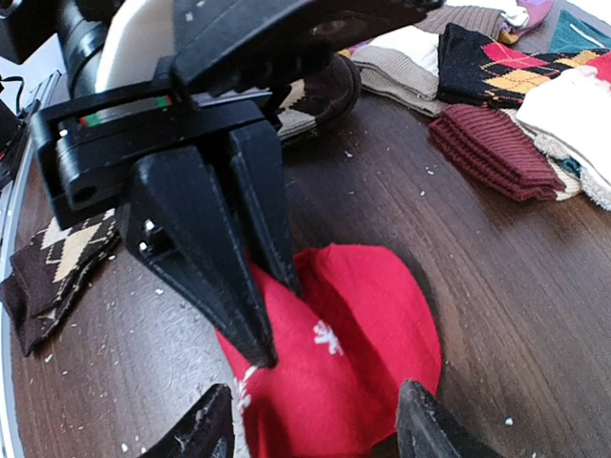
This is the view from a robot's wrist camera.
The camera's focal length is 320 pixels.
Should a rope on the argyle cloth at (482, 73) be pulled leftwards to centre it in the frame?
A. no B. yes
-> B
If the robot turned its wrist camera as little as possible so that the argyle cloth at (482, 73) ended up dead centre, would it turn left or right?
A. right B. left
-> A
